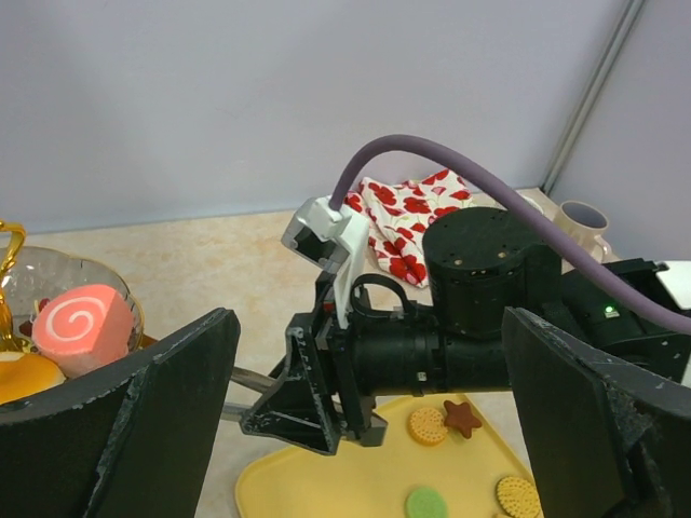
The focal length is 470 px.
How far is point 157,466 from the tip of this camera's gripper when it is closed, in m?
0.074

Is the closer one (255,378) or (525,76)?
(255,378)

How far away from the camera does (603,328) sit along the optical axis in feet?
0.831

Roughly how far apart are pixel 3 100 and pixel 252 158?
346 mm

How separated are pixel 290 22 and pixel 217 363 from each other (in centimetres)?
68.0

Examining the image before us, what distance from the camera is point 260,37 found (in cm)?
69.2

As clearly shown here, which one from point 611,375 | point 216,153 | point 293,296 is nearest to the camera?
point 611,375

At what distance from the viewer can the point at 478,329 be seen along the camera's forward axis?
25.6 cm

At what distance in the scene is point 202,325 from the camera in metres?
0.124

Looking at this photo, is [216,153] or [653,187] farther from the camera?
[653,187]

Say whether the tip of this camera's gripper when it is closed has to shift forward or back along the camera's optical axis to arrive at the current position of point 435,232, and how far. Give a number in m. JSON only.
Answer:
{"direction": "forward", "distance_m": 0.107}

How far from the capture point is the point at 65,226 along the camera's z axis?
0.777 m

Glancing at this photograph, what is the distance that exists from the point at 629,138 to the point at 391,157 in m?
0.497

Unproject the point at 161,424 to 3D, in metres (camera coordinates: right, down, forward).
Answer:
(-0.037, 0.034, 0.096)

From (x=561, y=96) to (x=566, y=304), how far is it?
0.866m

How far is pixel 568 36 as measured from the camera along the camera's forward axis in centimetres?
88.0

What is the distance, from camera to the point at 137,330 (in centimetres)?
34.3

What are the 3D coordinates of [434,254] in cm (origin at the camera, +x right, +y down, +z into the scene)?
(4.7, -0.3, 24.4)

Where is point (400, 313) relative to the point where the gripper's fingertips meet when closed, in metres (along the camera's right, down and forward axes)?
(0.028, 0.016, 0.154)

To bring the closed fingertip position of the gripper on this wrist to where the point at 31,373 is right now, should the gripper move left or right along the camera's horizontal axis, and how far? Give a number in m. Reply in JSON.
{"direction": "left", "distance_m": 0.189}

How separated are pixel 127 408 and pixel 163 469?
2.3 cm

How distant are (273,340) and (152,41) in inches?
17.44

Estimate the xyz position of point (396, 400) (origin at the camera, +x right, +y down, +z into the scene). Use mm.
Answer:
(66, 180, 588)

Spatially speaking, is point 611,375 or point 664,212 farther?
point 664,212

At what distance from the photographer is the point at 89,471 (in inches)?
2.79

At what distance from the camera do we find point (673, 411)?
0.223 ft

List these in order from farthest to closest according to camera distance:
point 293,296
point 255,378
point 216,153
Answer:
point 216,153 > point 293,296 > point 255,378
